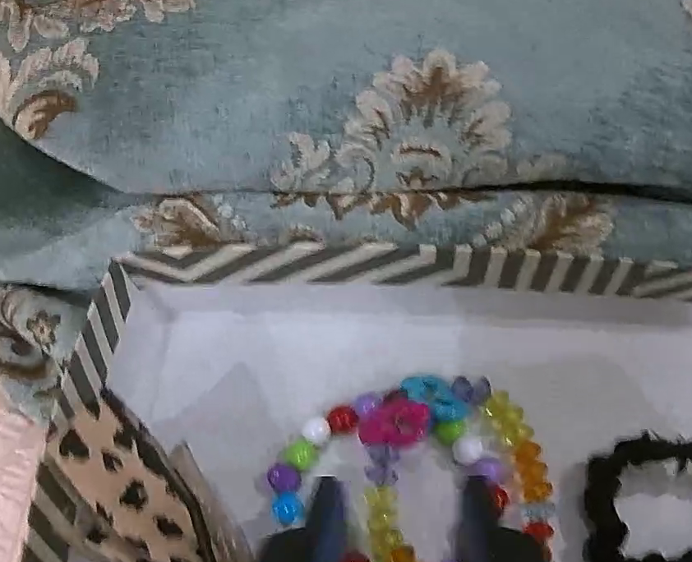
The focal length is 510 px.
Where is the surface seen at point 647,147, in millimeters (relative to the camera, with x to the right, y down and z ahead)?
(106, -53, 156)

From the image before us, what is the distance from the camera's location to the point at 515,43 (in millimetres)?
155

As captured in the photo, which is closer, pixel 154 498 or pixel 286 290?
pixel 154 498

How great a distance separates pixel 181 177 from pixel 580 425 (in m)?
0.17

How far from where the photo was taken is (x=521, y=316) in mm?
168

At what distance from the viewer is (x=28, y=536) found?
108 millimetres

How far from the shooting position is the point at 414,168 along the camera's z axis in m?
0.18

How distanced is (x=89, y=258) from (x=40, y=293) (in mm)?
32

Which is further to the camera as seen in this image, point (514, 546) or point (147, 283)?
point (147, 283)

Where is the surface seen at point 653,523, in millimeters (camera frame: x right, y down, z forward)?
(98, 75, 126)

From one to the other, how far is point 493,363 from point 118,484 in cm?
12.2

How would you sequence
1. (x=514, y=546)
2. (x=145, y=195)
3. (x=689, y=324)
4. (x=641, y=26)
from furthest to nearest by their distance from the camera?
(x=145, y=195)
(x=689, y=324)
(x=641, y=26)
(x=514, y=546)

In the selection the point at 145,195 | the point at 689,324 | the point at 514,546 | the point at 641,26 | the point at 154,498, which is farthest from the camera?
the point at 145,195

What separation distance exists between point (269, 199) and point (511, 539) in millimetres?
146

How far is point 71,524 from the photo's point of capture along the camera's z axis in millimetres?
124

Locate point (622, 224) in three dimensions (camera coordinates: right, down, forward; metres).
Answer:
(0.102, -0.024, 0.168)

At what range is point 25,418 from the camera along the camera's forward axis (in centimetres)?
17.7

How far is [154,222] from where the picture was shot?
0.618 ft

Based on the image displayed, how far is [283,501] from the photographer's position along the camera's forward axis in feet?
0.45

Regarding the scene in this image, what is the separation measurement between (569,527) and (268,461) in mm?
96

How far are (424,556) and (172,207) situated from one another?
0.15 m

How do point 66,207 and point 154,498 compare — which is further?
point 66,207

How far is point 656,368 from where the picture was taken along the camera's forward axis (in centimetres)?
15.6
